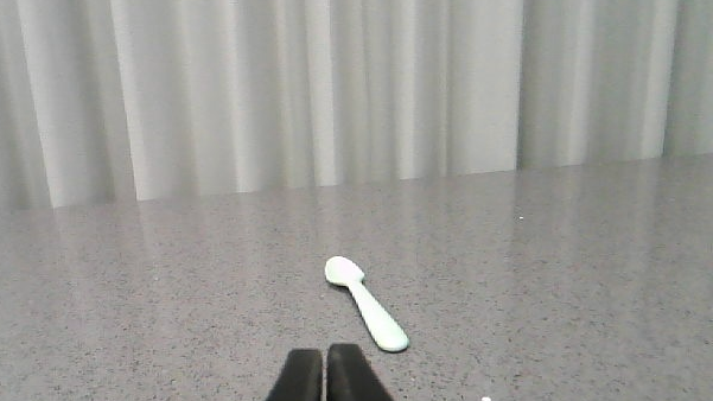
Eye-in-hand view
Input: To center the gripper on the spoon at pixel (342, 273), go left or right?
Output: right
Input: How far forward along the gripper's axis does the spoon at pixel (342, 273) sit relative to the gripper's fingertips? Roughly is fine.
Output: 0.35 m
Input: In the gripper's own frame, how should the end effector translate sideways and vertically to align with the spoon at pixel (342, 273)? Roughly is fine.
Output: right: 0.02 m, down: 0.14 m
